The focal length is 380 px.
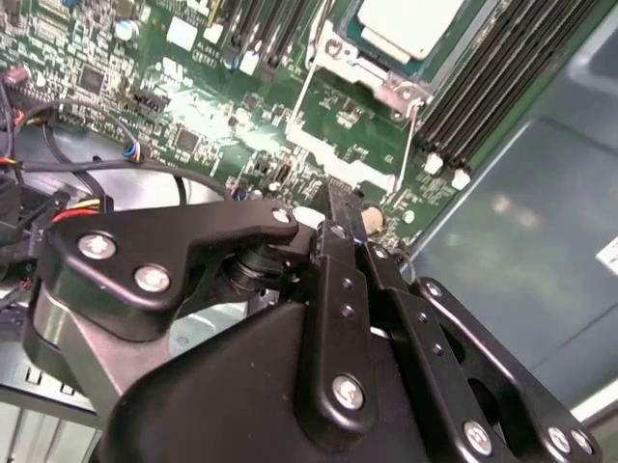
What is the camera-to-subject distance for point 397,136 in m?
0.226

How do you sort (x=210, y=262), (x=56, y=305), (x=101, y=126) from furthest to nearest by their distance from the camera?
1. (x=101, y=126)
2. (x=210, y=262)
3. (x=56, y=305)

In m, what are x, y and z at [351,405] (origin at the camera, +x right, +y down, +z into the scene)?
(0.007, 0.029, 0.062)

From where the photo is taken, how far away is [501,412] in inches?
3.65

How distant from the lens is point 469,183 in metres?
0.238

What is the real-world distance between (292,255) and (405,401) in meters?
0.052

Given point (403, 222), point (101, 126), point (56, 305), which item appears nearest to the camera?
point (56, 305)

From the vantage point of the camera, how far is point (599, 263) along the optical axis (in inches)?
5.67

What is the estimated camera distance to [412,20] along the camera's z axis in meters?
0.187

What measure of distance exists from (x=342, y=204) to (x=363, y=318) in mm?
73

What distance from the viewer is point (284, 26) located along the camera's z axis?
19.2 cm

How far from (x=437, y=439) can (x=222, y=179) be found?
0.201 meters

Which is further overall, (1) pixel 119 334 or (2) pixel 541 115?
(2) pixel 541 115

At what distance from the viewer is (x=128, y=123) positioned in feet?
0.725

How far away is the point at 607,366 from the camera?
0.395 ft

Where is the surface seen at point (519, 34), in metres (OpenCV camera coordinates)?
(0.110, -0.101, 0.196)

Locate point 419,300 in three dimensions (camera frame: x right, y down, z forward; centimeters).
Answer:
(3.1, 1.9, 10.4)

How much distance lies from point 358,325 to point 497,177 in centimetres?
17.8

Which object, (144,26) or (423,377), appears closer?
(423,377)

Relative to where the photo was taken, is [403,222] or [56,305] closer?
[56,305]

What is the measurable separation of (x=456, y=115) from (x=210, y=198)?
0.163 metres

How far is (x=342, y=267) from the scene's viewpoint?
10.1cm

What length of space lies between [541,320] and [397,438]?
0.388 ft
